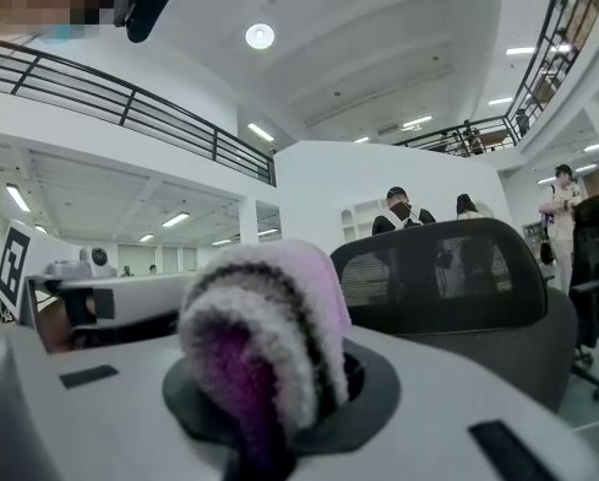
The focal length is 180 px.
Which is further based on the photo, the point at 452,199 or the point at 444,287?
the point at 452,199

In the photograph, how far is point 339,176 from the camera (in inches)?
119.59

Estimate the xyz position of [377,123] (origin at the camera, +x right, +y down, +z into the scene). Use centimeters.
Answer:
(292.7, -424.0, 579.2)

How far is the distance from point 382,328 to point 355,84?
6389 mm

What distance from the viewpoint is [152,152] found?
1703 mm

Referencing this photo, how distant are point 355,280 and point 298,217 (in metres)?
3.189

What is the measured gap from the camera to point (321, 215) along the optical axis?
318.0 cm

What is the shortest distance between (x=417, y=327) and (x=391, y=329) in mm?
38

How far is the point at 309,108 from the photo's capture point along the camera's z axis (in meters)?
5.206

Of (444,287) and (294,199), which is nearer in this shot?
(444,287)

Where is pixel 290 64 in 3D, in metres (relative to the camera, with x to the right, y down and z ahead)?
(-0.171, -4.530, 3.621)

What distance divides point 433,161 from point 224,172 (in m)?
3.224

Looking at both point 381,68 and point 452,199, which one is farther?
point 381,68

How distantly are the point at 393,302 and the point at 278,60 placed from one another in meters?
5.655

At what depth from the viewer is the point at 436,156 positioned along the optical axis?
229.9 centimetres

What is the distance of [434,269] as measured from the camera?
0.229 m

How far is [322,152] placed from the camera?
3231mm

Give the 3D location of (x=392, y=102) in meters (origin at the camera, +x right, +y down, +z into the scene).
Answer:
(3.103, -4.433, 4.802)

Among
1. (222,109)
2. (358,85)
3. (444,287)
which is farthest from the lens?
(358,85)

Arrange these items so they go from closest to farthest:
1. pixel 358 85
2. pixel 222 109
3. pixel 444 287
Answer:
pixel 444 287, pixel 222 109, pixel 358 85

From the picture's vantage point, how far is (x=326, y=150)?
319.0cm

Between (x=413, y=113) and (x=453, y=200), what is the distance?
5.221 meters

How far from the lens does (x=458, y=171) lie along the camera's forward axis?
2146mm
